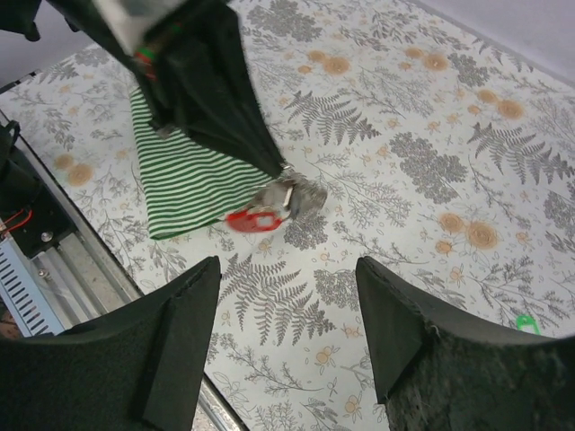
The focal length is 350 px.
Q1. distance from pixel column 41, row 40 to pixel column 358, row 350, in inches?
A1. approx. 30.3 inches

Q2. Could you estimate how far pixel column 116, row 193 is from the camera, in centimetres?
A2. approx. 50.5 centimetres

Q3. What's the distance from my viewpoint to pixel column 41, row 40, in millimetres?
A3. approx. 651 millimetres

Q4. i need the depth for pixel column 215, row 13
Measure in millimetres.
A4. approx. 201 millimetres

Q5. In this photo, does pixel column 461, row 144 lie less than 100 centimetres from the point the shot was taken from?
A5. yes

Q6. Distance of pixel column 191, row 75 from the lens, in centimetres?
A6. approx. 20.3 centimetres

